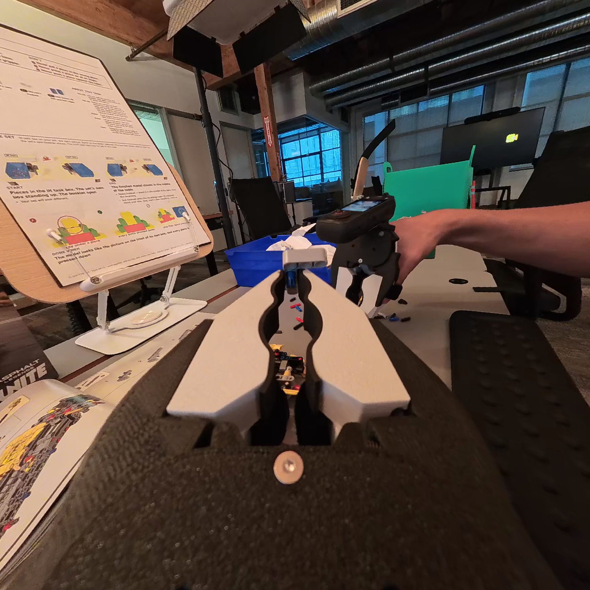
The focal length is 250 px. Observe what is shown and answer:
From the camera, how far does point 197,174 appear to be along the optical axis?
454.1cm

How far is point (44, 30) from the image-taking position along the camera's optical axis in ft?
8.842

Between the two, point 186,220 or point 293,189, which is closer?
point 186,220

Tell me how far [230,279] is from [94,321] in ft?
7.400

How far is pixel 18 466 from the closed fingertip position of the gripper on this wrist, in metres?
0.306

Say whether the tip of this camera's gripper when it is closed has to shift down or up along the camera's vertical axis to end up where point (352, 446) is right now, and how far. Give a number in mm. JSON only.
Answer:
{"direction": "down", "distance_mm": 48}

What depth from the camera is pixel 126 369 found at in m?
0.377

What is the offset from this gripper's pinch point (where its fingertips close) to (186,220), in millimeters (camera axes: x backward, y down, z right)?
(-389, -148, -238)

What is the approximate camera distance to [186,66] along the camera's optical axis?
415.5 cm

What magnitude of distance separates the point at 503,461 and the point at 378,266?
0.689 ft

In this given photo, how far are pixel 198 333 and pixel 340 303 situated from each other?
0.185ft

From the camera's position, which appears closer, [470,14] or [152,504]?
[152,504]

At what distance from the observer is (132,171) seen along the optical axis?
0.485 m

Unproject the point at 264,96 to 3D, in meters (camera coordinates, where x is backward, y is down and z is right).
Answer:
(-3.991, -3.208, -0.488)

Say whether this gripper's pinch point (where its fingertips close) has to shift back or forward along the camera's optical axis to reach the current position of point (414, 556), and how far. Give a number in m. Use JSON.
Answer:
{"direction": "back", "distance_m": 0.113}

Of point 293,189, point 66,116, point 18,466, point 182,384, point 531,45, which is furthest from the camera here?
point 531,45

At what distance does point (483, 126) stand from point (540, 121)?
0.849 m

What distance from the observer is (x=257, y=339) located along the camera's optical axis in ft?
0.282

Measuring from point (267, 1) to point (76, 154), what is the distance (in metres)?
0.593

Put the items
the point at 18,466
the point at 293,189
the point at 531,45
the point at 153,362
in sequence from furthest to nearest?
the point at 531,45, the point at 293,189, the point at 153,362, the point at 18,466

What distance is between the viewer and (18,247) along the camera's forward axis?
33.5 centimetres

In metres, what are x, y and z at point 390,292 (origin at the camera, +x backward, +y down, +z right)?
(-0.325, -0.003, 0.125)

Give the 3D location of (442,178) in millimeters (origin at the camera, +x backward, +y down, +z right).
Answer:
(-1186, -559, 709)

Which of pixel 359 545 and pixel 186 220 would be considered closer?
pixel 359 545

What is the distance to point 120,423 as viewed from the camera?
0.061m

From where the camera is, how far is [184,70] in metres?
4.143

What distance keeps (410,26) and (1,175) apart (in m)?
5.757
